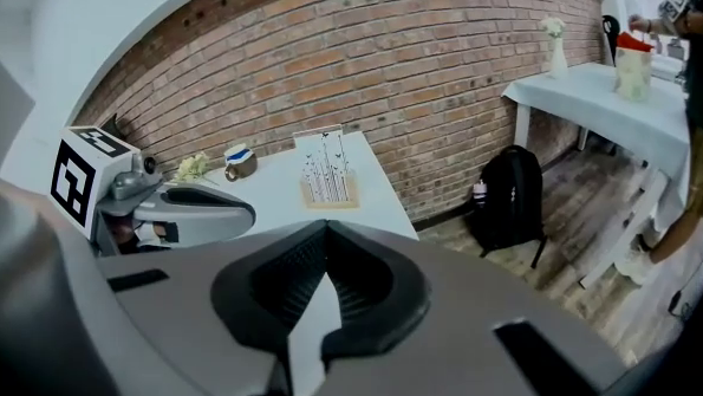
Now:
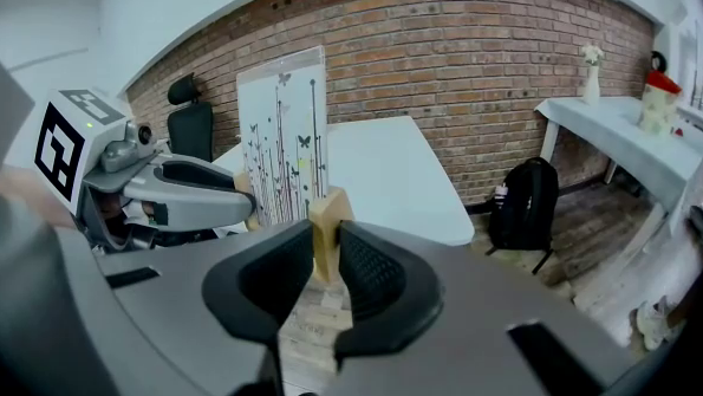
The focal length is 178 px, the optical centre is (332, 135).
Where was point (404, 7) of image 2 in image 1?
[335, 1]
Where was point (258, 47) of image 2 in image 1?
[174, 75]
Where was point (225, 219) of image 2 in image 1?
moved
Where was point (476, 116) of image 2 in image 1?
[439, 115]
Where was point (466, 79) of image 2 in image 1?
[420, 75]
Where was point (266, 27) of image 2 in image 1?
[180, 49]
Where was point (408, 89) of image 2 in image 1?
[354, 98]
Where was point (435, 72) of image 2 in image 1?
[383, 73]
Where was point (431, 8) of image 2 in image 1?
out of view
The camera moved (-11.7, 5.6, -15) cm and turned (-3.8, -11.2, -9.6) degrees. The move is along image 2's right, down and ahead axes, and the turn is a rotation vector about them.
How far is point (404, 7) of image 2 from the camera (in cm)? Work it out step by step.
In image 1: (335, 1)
Lens distortion: too large to triangulate
Estimated depth ≈ 65.4 cm
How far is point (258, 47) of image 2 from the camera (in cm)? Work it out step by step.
In image 1: (174, 75)
Lens distortion: too large to triangulate
Estimated depth ≈ 88.1 cm
